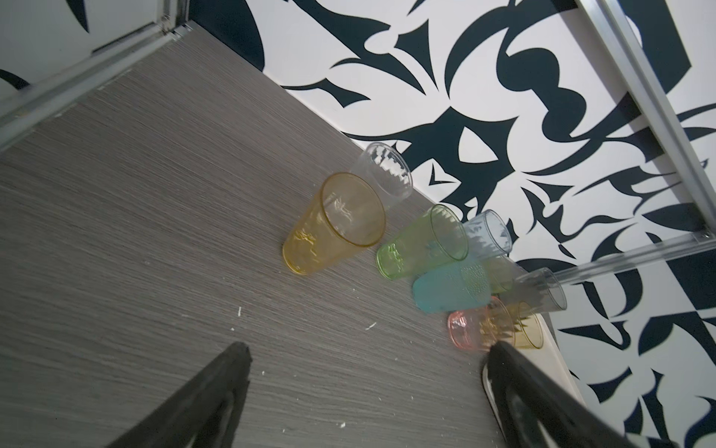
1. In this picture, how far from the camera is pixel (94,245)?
0.234 m
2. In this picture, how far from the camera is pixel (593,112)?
0.473 m
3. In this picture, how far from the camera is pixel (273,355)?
0.286 m
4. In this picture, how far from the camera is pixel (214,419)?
0.077 m
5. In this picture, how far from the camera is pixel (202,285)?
0.272 m
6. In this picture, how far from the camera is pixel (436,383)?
0.407 m
